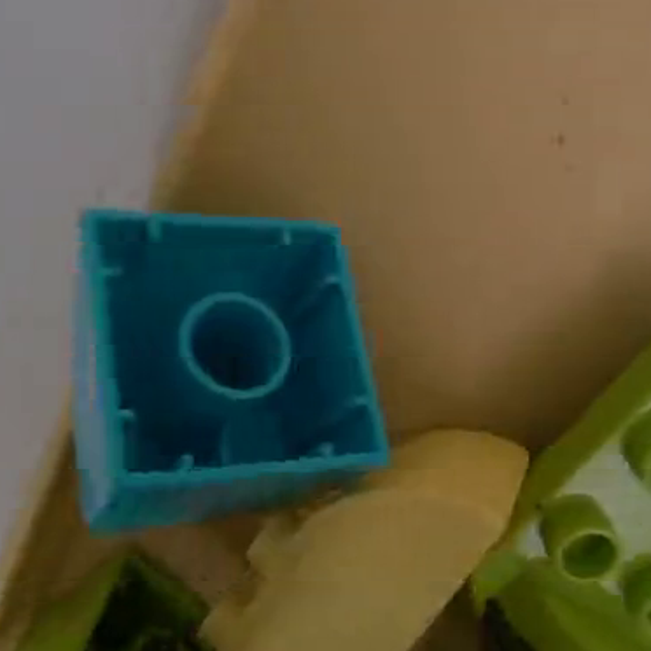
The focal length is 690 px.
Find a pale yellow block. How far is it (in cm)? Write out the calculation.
Pixel: (354, 580)
Edge pixels: (276, 521), (425, 628)
Apparent size = sqrt((425 - 276)**2 + (628 - 521)**2) = 183 px
Physical size ~ 2.5 cm
Depth = focal length * physical size / apparent size = 690 * 2.5 / 183 = 9.4 cm
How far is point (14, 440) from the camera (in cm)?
12.0
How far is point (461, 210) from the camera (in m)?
0.098
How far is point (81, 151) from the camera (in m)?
0.100
